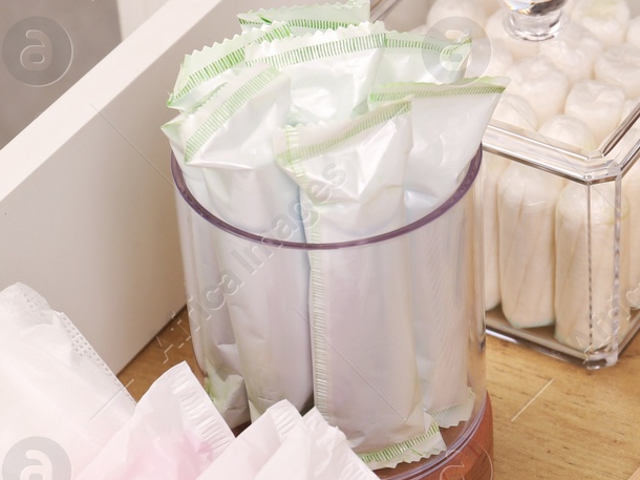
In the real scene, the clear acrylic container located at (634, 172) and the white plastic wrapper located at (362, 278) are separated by 103 millimeters, point to point.
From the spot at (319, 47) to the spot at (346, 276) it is 51 millimeters.
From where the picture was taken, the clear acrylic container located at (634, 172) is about 658 millimeters away.
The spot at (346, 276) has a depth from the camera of 575 millimeters.
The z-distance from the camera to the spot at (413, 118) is 573 millimeters.
